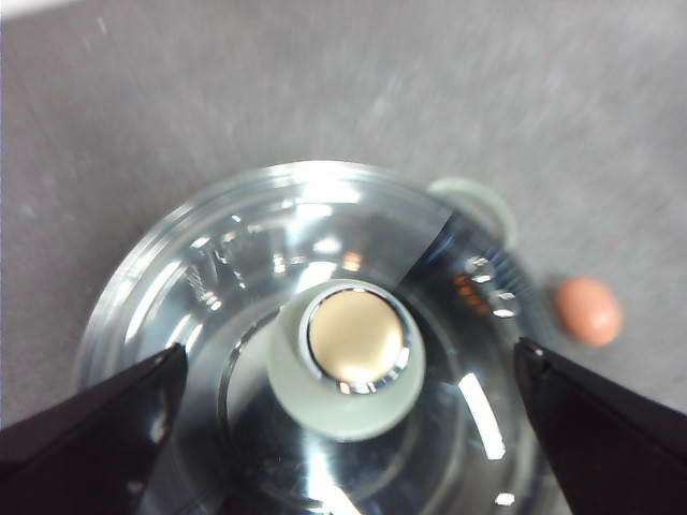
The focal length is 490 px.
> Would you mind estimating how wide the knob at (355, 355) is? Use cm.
3.9
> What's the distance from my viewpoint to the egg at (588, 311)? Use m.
0.397
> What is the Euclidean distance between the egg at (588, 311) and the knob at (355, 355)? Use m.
0.279
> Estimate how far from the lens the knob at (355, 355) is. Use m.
0.193
